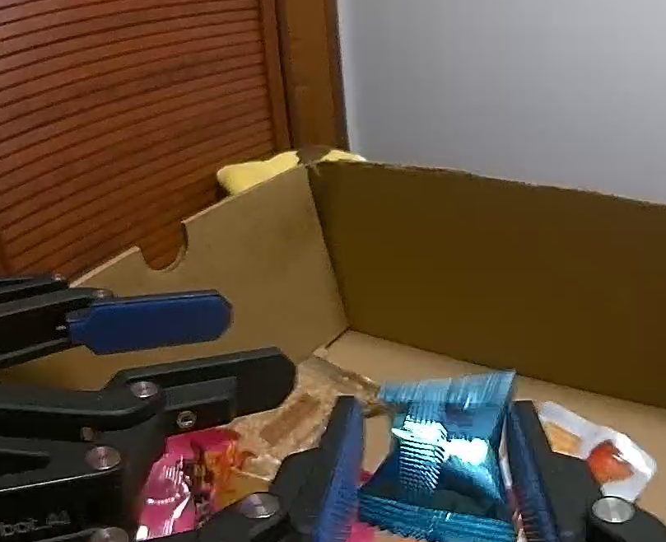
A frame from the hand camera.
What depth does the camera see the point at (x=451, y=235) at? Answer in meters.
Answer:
0.282 m
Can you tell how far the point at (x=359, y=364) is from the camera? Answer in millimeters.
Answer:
330 mm
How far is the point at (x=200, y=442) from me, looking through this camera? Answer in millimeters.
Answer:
216 mm
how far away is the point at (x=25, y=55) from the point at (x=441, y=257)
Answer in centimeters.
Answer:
73.1 cm
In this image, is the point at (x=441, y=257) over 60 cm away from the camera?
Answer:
no
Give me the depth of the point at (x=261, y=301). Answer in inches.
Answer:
11.8 in
